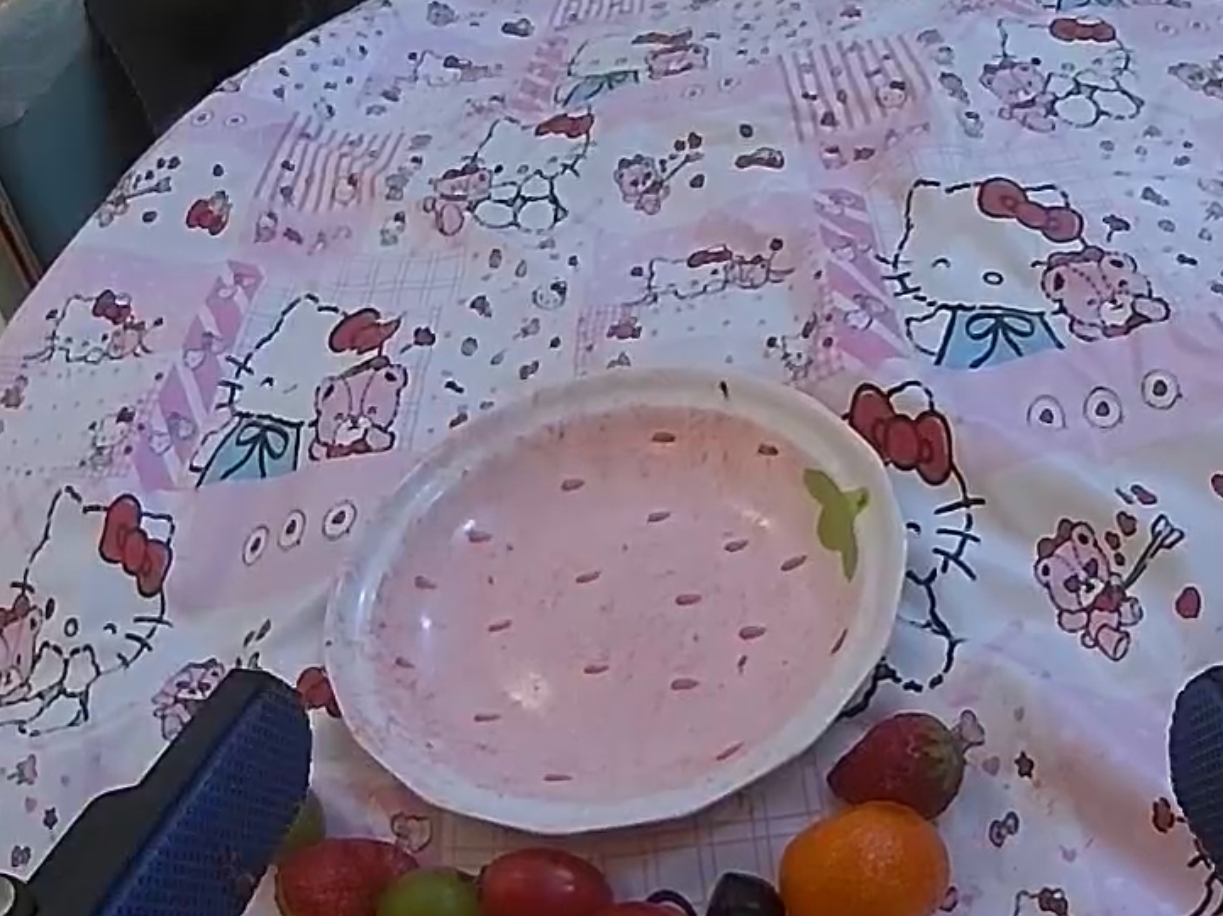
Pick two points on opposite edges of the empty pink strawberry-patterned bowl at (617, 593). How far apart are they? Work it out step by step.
True size ≈ 19.7 cm
Opposite edges: (341, 708), (893, 496)
Size in pixels = √((893 - 341)² + (708 - 496)²) = 591 px
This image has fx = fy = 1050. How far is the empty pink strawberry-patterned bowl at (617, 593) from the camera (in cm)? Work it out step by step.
Distance from the camera = focal length × true size / size in pixels = 1050 × 19.7 / 591 = 35.0 cm
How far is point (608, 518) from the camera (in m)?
0.395
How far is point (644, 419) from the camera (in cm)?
41.3
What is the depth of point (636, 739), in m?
0.316
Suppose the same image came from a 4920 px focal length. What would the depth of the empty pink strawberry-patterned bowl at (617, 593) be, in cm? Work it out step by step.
Distance from the camera = focal length × true size / size in pixels = 4920 × 19.7 / 591 = 164.0 cm
